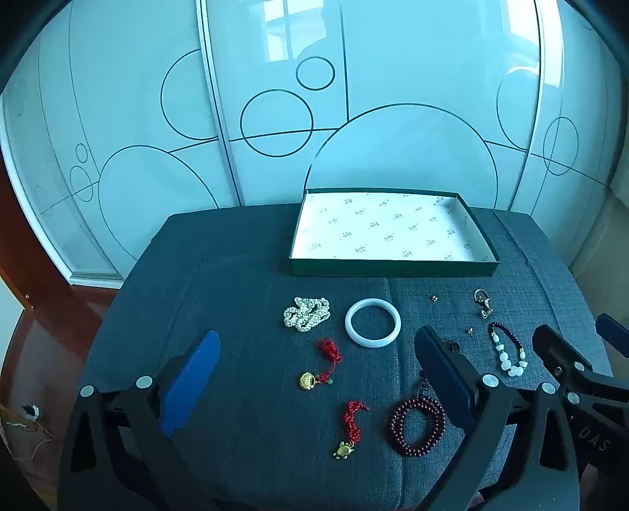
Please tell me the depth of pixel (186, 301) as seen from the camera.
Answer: 33.5 cm.
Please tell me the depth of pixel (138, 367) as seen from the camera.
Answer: 25.2 cm.
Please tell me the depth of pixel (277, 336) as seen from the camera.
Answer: 28.8 cm.
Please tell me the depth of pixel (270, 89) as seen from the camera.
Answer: 36.9 cm.
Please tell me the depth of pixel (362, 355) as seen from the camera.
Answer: 26.1 cm.
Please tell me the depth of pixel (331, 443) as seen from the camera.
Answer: 19.2 cm.
